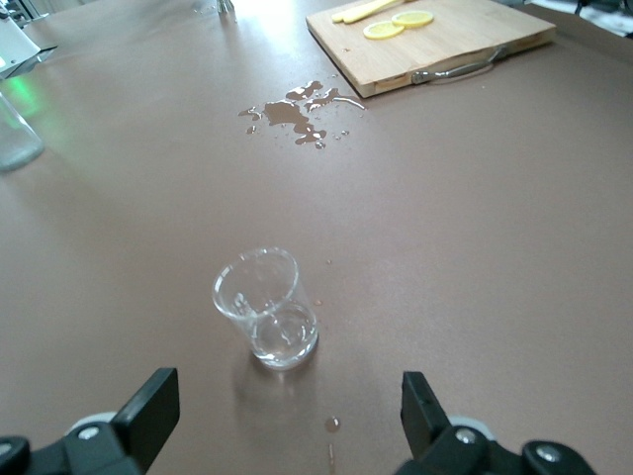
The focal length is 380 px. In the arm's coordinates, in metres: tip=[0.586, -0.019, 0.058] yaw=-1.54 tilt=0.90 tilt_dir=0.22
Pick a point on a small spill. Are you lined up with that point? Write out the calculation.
Small spill: pixel (332, 425)
Going straight down, the gripper lands at: (323, 423)
Gap right in the image ≈ 0.005 m
Gap up in the image ≈ -0.002 m
Image right, in the arm's axes = (cos(yaw), sin(yaw)) = (cos(-1.54), sin(-1.54)) = (0.031, -1.000)
Image up, in the arm's axes = (-sin(yaw), cos(yaw)) = (1.000, 0.031)
Move = gap right × image right + gap up × image up = 0.005 × (0.031, -1.000) + (-0.002) × (1.000, 0.031) = (-0.002, -0.005) m
Target = tip + move = (0.586, -0.019) + (-0.002, -0.005) = (0.584, -0.024) m
Length of the move = √((-0.002)² + (-0.005)²) = 0.005 m
Lined up (within 0.02 m)? 0.005 < 0.02, so yes
